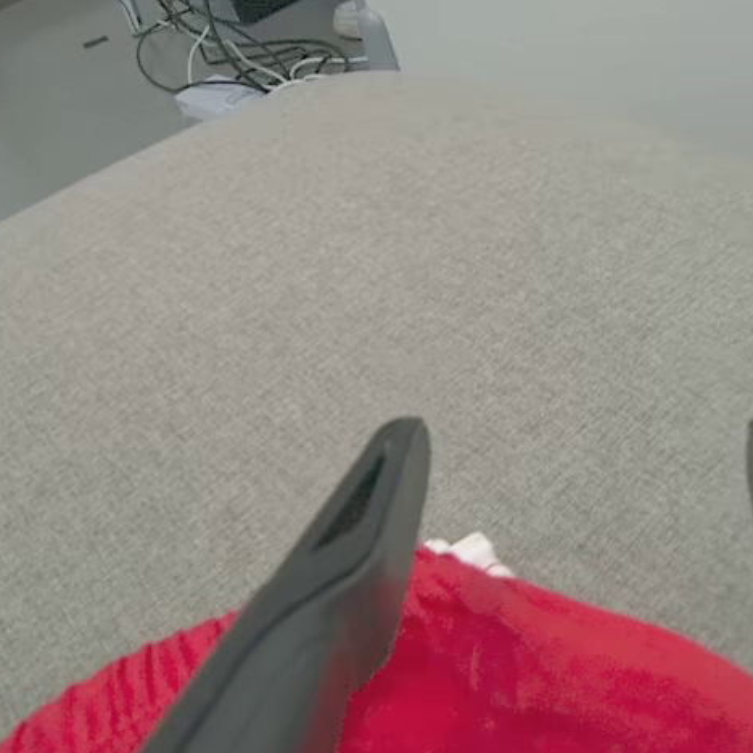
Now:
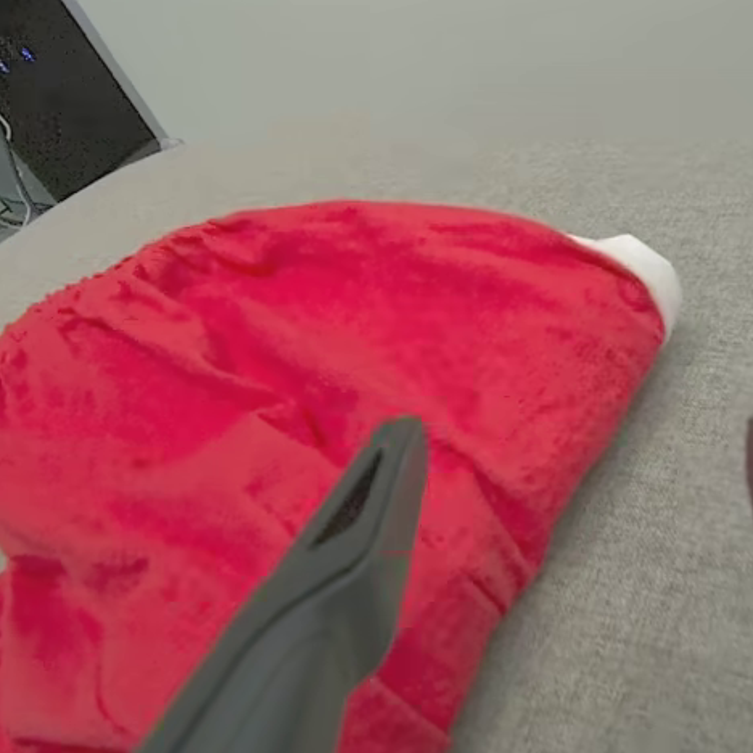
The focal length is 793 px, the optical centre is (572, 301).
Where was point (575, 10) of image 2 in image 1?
out of view
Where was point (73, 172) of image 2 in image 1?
out of view
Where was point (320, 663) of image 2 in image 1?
on the gripper
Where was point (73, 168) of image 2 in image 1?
out of view
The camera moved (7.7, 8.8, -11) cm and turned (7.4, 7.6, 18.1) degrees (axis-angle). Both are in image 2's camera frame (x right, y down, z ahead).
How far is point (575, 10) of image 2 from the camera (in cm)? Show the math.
In image 1: out of view, so can't triangulate
Depth by eye ≈ 61.2 cm
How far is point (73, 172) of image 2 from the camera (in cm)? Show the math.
In image 1: out of view, so can't triangulate
Depth by eye ≈ 131.7 cm
